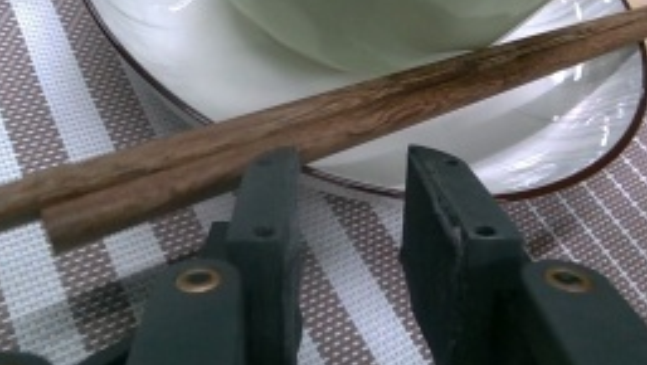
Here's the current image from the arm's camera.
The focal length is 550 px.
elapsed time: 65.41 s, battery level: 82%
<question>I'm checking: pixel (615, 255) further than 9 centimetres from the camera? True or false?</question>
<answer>True.</answer>
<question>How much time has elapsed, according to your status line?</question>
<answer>The elapsed time is 65.41 s.</answer>
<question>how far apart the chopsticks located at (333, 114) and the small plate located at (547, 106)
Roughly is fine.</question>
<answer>10 centimetres.</answer>
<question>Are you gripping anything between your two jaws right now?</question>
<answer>No, nothing is gripped.</answer>
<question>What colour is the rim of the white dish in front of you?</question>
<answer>The rim of the white dish is dark brown.</answer>
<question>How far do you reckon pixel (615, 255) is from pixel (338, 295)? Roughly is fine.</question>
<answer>9 centimetres.</answer>
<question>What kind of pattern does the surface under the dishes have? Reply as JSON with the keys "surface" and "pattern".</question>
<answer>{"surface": "woven mat or cloth", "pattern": "striped"}</answer>
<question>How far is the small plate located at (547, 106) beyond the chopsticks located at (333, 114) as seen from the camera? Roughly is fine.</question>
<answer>7 centimetres.</answer>
